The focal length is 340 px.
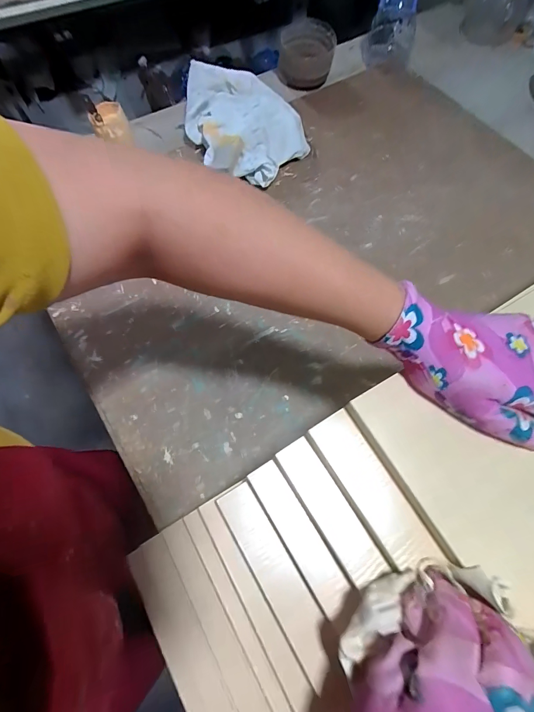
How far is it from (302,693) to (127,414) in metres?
0.305

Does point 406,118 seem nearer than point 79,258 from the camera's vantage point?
No

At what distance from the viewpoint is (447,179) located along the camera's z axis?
0.590 metres

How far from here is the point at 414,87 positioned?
2.168 ft

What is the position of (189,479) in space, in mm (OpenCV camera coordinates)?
(-86, 138, 379)

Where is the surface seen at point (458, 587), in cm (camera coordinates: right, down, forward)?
(11.7, 14.2, 20.9)

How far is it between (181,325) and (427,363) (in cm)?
31.5

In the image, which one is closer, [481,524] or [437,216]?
[481,524]

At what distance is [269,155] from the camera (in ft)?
1.793

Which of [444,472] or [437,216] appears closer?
[444,472]

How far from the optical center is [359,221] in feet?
1.764

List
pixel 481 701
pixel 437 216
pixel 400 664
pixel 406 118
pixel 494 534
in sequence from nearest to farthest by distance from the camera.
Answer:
pixel 481 701, pixel 400 664, pixel 494 534, pixel 437 216, pixel 406 118

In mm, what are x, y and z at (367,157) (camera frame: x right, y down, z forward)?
(178, -350, 601)

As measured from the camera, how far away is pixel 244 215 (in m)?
0.202

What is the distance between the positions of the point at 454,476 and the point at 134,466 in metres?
0.321

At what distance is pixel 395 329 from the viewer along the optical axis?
0.230 m

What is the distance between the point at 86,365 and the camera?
42.9 cm

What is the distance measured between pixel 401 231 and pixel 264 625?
1.752 feet

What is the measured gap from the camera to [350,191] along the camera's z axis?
0.570 metres

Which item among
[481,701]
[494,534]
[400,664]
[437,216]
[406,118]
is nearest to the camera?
[481,701]

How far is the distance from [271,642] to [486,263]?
21.88 inches

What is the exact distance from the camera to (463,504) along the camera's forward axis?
238mm

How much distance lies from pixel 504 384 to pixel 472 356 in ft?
0.092
